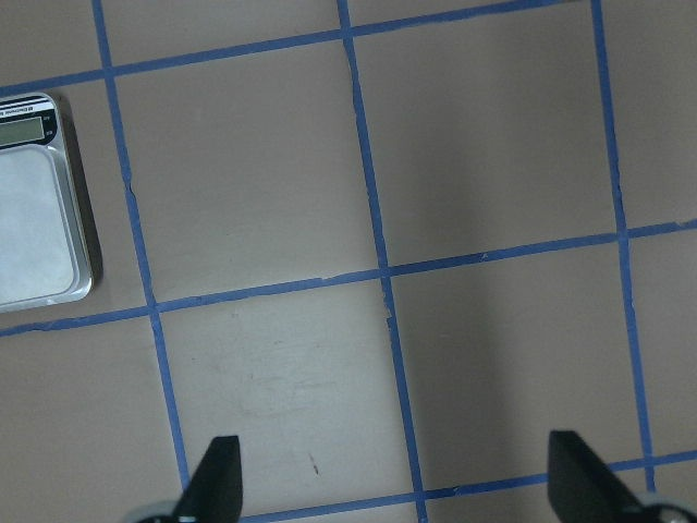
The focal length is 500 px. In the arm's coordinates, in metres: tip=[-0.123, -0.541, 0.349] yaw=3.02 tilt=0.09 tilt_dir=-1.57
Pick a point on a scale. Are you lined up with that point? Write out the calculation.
Scale: pixel (45, 258)
Where the gripper would land: (370, 310)
Error right in the image ≈ -0.310 m
Error up in the image ≈ 0.059 m
Image right, in the arm's axes = (cos(yaw), sin(yaw)) = (cos(3.02), sin(3.02)) = (-0.993, 0.121)
Image up, in the arm's axes = (-sin(yaw), cos(yaw)) = (-0.121, -0.993)
Move = error right * image right + error up * image up = -0.310 * (-0.993, 0.121) + 0.059 * (-0.121, -0.993) = (0.301, -0.096) m
Goal = tip + move = (-0.123, -0.541) + (0.301, -0.096) = (0.178, -0.637) m
Distance to move = sqrt(0.301^2 + (-0.096)^2) = 0.316 m
Lined up (within 0.02 m)? 0.316 >= 0.02, so no
